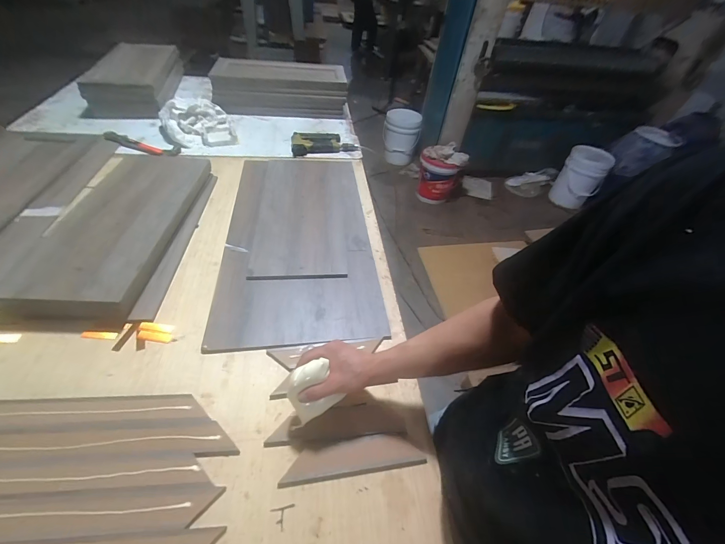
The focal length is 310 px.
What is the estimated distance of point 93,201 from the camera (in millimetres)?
787

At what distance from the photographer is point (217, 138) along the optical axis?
47.20 inches

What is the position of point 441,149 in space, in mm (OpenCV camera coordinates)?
(642, -998, 2512)

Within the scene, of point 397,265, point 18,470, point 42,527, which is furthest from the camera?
point 397,265

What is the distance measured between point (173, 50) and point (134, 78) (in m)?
0.511

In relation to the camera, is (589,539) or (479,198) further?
(479,198)

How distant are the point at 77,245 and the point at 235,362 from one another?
1.507 feet

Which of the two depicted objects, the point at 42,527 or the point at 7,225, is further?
the point at 7,225

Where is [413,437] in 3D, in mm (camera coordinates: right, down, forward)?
(85, 276, 515)

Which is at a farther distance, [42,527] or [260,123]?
[260,123]

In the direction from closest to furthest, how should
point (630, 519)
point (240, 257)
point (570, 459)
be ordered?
point (630, 519) < point (570, 459) < point (240, 257)

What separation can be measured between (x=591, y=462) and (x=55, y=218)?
1221 mm

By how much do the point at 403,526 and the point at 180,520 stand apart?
30.7 cm

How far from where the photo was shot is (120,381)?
0.540 m

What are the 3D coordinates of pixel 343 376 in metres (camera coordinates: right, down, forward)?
(-0.028, 0.159, 0.468)

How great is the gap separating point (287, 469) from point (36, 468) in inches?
14.06

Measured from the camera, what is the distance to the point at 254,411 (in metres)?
0.525

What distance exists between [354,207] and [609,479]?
81.0 cm

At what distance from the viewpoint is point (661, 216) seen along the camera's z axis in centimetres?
21.4

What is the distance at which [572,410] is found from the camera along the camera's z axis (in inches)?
9.32

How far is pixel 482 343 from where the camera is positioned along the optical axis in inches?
16.62

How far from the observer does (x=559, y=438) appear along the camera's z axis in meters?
0.246

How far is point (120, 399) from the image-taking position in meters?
0.518
